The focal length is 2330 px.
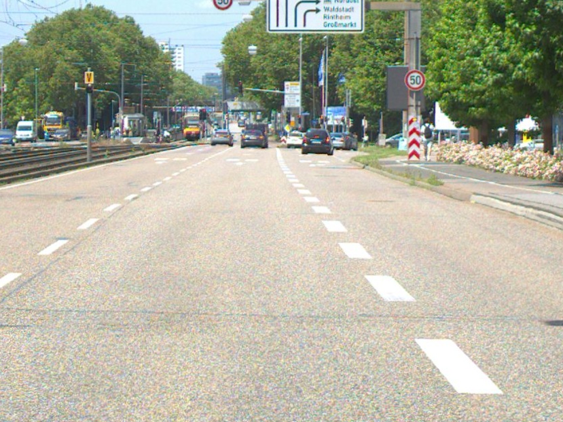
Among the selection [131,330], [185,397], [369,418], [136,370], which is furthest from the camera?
[131,330]

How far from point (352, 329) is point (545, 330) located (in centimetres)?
136

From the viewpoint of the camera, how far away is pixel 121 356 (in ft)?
47.9

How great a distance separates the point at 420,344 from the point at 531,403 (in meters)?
2.92

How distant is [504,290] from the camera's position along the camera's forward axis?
20287mm

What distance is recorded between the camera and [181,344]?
50.6ft

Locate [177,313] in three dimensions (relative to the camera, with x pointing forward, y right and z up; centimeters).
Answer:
(1756, -78, -77)

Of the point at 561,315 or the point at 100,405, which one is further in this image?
the point at 561,315

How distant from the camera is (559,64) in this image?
2364 inches

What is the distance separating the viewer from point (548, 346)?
15507 millimetres

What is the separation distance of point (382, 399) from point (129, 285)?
7.69 metres

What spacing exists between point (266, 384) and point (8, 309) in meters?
4.93

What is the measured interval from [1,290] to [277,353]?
15.8ft

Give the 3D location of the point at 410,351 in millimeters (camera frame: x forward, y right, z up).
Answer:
(15017, 830, -898)

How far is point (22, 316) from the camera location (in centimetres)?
1710

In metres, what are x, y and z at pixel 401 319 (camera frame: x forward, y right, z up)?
(17.21, 0.88, -0.80)

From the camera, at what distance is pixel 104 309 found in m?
18.0

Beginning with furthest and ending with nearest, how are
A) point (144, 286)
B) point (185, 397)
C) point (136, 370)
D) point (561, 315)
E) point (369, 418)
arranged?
point (144, 286)
point (561, 315)
point (136, 370)
point (185, 397)
point (369, 418)

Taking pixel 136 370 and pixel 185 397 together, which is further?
pixel 136 370

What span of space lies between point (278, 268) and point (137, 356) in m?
8.24

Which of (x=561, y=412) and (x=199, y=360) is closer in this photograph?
(x=561, y=412)

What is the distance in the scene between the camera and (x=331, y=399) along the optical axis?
12.6 m

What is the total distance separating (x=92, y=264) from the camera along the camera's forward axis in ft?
76.3
